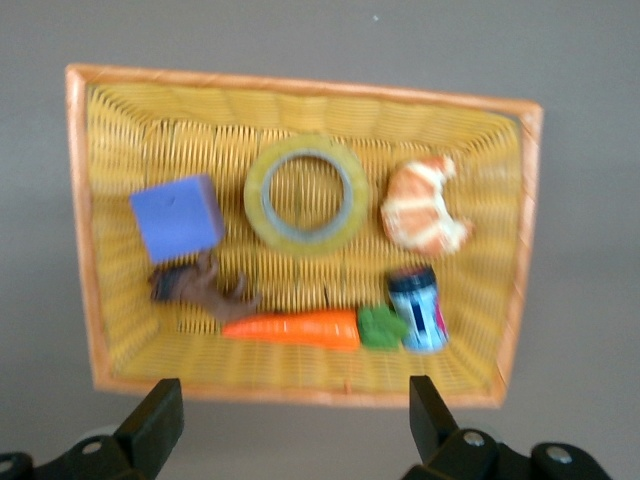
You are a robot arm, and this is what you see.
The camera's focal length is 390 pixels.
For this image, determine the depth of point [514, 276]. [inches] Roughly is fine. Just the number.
14
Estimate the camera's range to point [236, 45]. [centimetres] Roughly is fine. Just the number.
37
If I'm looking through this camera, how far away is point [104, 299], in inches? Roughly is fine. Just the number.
14
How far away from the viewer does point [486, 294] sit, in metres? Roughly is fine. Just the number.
0.39
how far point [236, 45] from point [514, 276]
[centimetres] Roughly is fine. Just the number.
34
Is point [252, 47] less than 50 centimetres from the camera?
Yep.
